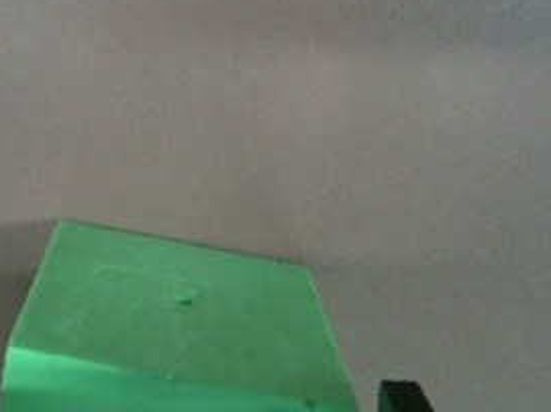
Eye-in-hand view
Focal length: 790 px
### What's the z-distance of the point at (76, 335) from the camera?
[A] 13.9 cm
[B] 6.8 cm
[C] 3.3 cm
[A]

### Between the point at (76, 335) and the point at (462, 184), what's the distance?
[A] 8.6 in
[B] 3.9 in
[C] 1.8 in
[B]

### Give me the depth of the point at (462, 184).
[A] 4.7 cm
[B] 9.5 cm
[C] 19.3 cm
[C]

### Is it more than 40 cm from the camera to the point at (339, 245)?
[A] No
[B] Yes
[A]

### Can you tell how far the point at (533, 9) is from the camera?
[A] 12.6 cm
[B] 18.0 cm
[B]

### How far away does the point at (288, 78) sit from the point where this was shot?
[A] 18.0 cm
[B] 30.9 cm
[A]

